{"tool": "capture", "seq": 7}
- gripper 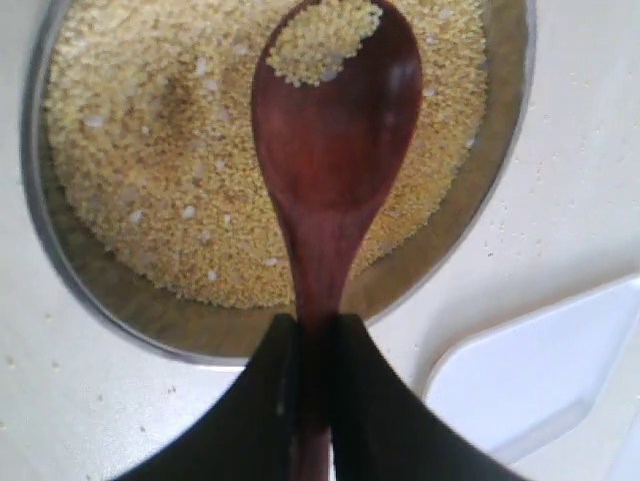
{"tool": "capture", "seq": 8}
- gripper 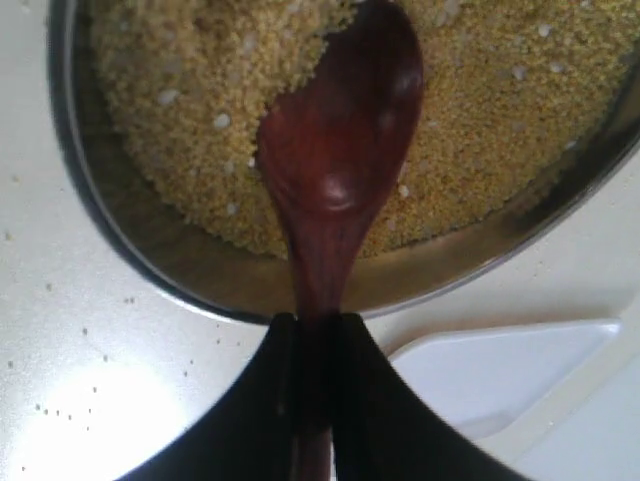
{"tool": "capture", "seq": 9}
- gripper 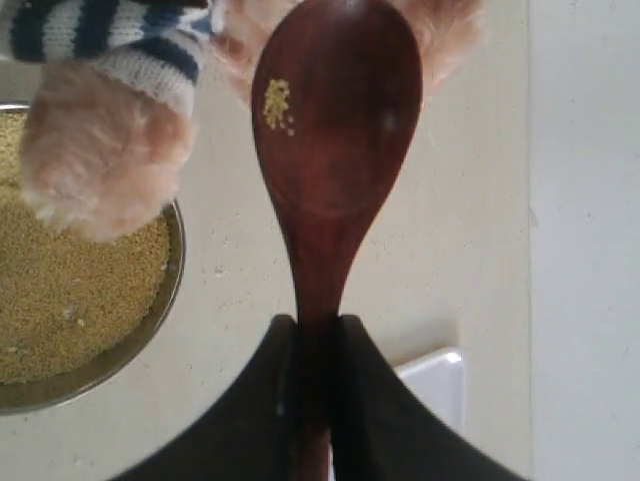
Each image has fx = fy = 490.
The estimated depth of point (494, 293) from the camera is 55.2 centimetres.
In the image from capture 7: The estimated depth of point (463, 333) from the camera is 32.9 centimetres.
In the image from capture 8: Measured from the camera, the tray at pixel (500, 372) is 41.5 centimetres away.
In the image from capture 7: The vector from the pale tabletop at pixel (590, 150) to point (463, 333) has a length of 13.9 centimetres.
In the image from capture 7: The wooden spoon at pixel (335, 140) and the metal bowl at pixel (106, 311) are 6.5 centimetres apart.
